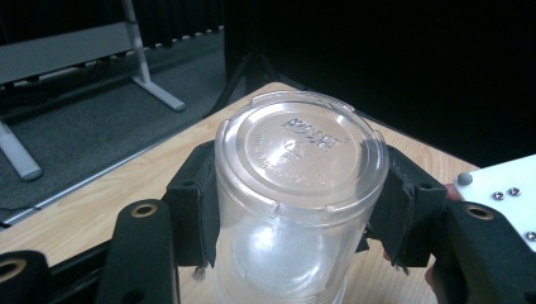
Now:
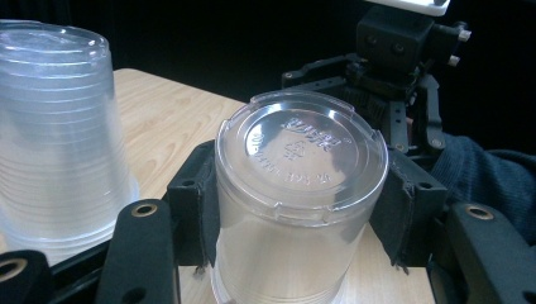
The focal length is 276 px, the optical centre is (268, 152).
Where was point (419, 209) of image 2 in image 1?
on the gripper
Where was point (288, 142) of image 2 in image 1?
moved
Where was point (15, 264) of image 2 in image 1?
on the gripper
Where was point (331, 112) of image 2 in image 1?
moved
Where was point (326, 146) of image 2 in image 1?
moved
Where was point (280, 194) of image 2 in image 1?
moved
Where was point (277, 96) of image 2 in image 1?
moved
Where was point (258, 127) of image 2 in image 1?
moved
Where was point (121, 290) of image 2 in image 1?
on the gripper
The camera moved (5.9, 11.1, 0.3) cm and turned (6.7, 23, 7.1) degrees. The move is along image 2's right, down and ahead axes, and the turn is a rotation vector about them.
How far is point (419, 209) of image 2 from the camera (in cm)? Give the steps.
Same point in image 1: it moves with the camera, so can't triangulate
Depth ≈ 7.3 cm
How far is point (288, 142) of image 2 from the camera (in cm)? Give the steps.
Same point in image 1: it moved, so can't triangulate
Depth ≈ 9.2 cm
